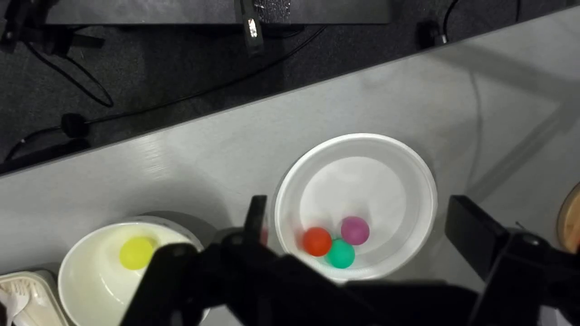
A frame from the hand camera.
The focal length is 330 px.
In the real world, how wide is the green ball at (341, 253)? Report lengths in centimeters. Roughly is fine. 3
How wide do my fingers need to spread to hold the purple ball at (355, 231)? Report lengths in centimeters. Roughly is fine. 4
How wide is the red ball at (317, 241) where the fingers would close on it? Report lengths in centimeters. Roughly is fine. 4
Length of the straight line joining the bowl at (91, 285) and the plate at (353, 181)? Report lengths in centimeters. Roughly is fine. 37
